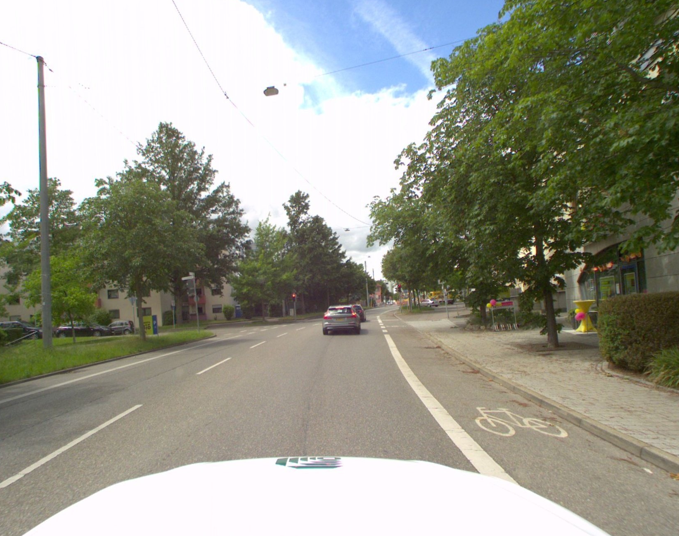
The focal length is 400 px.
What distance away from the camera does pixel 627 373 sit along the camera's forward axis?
25.8 feet

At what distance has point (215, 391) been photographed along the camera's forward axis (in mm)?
6912

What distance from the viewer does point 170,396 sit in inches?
263

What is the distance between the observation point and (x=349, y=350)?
41.9ft

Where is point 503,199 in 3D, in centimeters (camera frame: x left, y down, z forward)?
(-380, -155, 1002)

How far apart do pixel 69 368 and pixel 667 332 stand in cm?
1497

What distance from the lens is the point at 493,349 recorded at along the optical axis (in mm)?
12164

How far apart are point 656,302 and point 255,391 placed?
7.41 meters

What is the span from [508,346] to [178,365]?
981 centimetres

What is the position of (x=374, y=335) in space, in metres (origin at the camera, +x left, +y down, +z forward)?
(-1.56, 3.15, 18.91)

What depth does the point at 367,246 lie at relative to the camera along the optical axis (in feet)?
72.2

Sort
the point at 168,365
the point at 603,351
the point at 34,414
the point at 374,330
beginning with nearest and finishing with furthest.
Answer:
the point at 34,414
the point at 603,351
the point at 168,365
the point at 374,330

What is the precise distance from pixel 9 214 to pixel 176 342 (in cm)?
902

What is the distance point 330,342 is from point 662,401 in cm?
1114

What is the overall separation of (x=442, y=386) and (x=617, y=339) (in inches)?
154

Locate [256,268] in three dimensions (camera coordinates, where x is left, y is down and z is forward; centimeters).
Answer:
(887, 12, 4188)

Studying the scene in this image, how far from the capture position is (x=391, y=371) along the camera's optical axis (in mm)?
8937

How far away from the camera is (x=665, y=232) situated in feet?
18.6

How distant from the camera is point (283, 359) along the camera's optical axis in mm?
10997

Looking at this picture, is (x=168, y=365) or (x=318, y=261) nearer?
(x=168, y=365)

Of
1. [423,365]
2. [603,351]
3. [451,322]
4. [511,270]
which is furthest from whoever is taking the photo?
[451,322]

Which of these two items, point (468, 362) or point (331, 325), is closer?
point (468, 362)

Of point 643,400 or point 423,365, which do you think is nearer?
point 643,400
